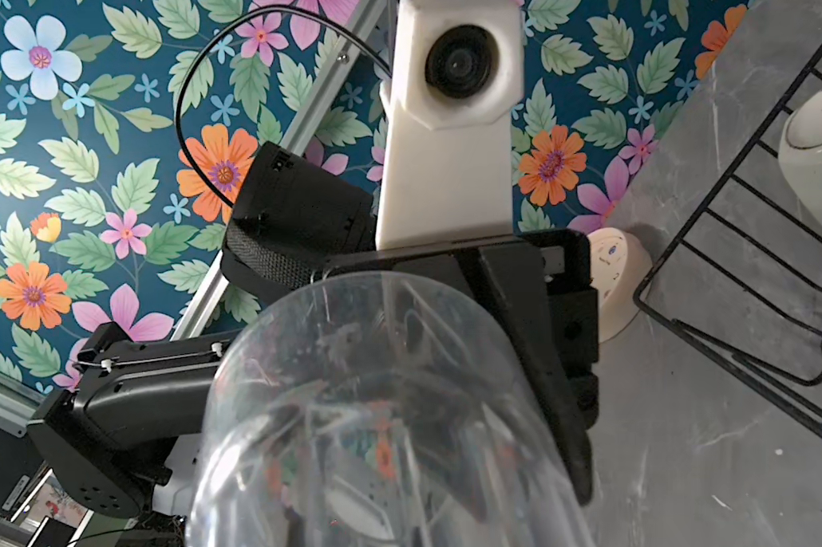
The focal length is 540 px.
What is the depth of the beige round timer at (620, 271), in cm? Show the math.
Real span ≈ 10.3 cm
Edge pixels: (618, 229), (624, 327)
Apparent span = √((624 - 618)² + (327 - 229)²) = 98 px
Depth = focal length · real span / apparent span = 540 · 10.3 / 98 = 56.8 cm
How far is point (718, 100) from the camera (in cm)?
61.8
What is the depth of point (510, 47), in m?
0.158
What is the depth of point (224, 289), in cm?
71.7
